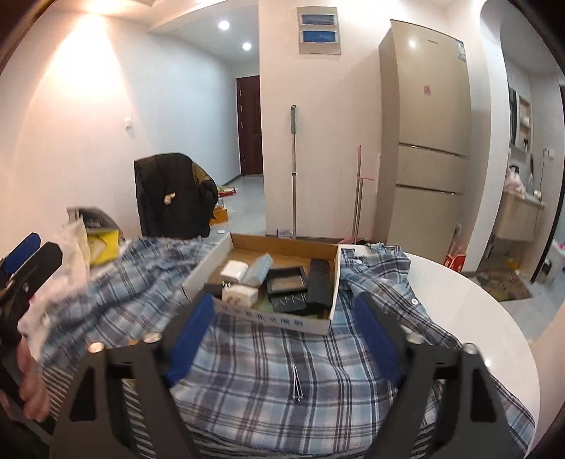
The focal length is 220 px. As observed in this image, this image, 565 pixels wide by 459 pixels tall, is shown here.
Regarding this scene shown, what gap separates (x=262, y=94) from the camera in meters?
1.459

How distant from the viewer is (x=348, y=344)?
0.267m

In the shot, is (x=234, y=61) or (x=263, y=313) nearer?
(x=263, y=313)

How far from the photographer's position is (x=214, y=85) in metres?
2.895

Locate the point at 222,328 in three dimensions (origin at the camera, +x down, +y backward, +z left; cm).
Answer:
(14.2, -30.2, 9.1)

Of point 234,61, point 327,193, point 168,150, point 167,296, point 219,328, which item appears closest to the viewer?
point 219,328

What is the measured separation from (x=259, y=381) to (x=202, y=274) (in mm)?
225

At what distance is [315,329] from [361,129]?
5.241 ft

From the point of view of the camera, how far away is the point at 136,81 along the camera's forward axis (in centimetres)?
138.4

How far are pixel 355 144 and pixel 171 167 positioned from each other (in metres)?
1.382

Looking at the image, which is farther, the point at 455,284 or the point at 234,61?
the point at 234,61

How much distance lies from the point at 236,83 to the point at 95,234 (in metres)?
4.468

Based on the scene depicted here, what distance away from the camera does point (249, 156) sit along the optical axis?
169.66 inches

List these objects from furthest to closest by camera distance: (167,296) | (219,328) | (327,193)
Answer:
(327,193) → (167,296) → (219,328)

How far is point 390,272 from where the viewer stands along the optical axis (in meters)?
0.376

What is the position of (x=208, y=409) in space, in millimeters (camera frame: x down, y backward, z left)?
(202, -182, 85)

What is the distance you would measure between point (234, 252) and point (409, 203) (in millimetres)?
1154

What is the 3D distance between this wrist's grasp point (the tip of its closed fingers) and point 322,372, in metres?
0.172

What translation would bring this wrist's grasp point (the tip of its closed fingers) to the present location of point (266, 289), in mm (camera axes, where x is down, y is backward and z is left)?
(55, -236, 27)

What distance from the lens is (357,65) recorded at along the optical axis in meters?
1.201

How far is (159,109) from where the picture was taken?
1854 mm

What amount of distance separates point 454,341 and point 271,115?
1.756m

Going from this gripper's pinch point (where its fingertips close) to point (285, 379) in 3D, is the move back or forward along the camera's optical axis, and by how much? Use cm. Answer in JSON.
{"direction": "forward", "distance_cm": 9.8}

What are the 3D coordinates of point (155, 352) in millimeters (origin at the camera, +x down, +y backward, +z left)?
(45, -64, 48)

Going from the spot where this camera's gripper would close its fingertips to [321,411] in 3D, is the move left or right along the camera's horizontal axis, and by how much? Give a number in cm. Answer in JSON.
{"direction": "right", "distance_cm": 4.5}

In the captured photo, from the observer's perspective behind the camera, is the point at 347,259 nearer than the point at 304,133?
Yes

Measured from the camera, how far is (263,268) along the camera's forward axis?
0.370m
